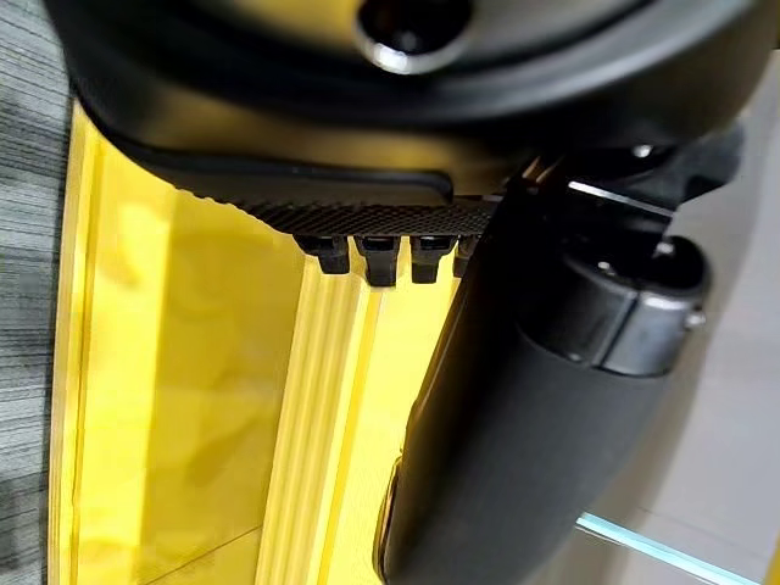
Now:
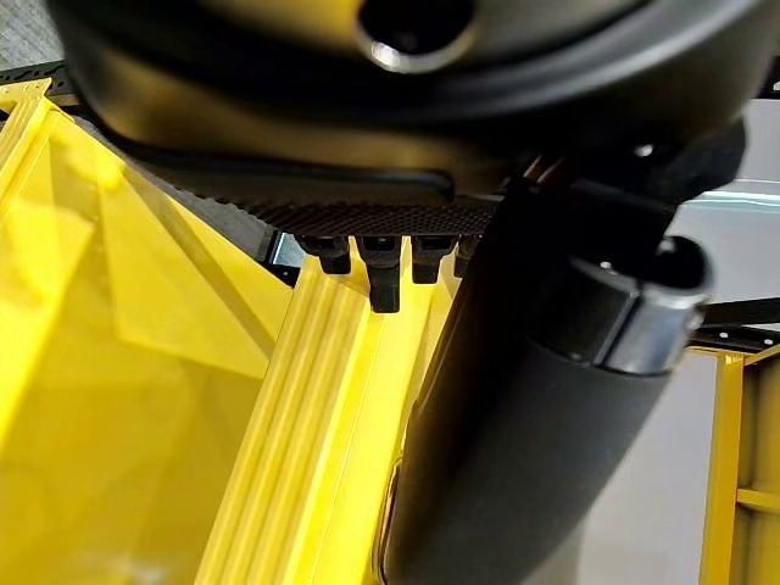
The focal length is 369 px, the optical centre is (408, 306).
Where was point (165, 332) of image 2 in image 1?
hidden
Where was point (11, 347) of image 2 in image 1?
hidden
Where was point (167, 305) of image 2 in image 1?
hidden
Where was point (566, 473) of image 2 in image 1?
on the gripper
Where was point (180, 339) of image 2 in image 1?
hidden
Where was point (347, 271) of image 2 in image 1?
on the gripper
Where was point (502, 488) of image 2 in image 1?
on the gripper
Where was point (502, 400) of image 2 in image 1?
on the gripper
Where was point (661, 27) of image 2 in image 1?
on the gripper
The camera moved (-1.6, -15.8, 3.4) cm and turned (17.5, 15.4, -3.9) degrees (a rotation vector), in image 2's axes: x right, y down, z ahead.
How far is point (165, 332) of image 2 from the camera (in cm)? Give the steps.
In image 1: hidden, so can't triangulate
Depth by eye ≈ 48.3 cm
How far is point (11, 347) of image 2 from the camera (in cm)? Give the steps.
In image 1: hidden, so can't triangulate
Depth by eye ≈ 35.6 cm
